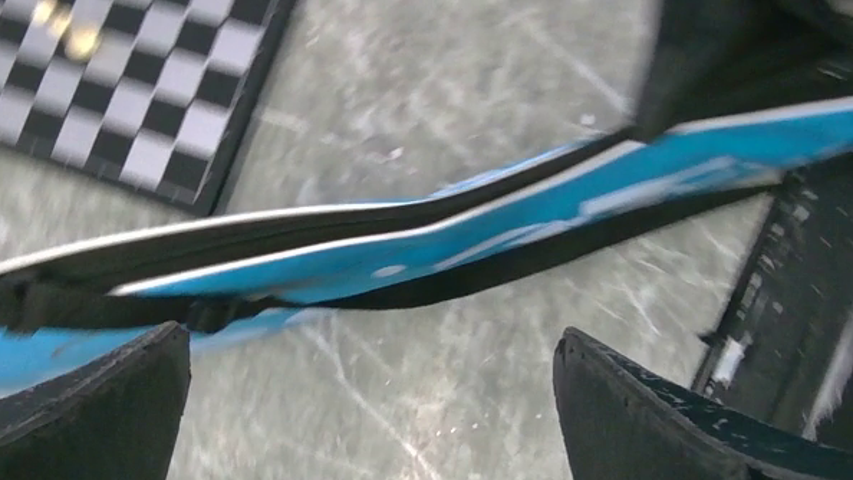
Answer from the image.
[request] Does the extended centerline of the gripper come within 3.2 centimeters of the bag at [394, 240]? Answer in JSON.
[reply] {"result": false}
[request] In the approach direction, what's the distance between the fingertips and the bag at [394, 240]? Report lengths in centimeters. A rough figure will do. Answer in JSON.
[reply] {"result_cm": 10}
